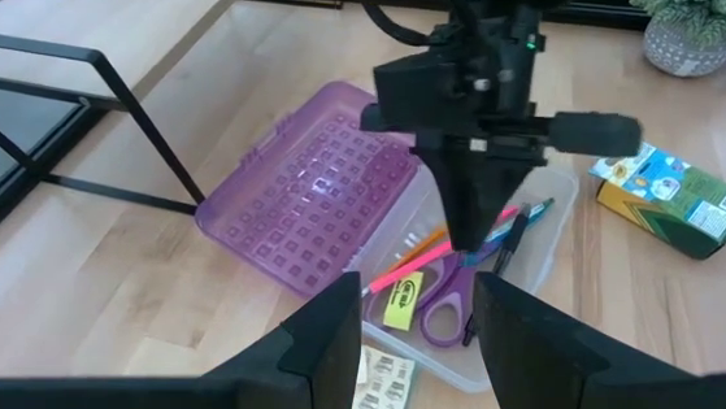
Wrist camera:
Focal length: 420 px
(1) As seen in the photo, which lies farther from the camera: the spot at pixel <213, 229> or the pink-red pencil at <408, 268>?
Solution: The spot at pixel <213, 229>.
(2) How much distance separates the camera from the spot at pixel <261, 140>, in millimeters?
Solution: That's 467 mm.
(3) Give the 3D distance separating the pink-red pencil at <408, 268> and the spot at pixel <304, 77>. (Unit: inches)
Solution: About 12.2 in apart.
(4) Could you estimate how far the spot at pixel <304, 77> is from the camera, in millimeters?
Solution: The depth is 532 mm.
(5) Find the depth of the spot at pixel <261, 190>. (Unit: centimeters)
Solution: About 41.4 cm from the camera.
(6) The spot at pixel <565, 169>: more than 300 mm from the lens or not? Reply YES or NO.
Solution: YES.
